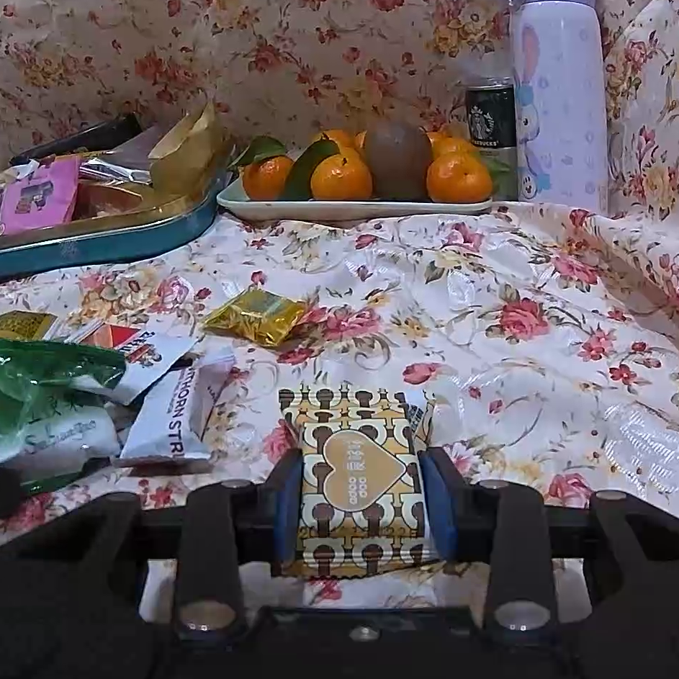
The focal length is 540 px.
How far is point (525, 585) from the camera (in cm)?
6.2
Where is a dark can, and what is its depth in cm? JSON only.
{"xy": [488, 96], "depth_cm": 36.4}
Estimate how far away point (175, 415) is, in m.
0.18
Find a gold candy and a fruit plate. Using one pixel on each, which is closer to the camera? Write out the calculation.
Gold candy: at (255, 315), depth ≈ 23.3 cm
Fruit plate: at (255, 210), depth ≈ 34.2 cm
Depths: 23.3 < 34.2
Closer to the camera: gold candy
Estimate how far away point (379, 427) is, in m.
0.15
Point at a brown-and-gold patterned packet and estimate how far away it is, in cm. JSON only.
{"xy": [360, 438], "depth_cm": 14.3}
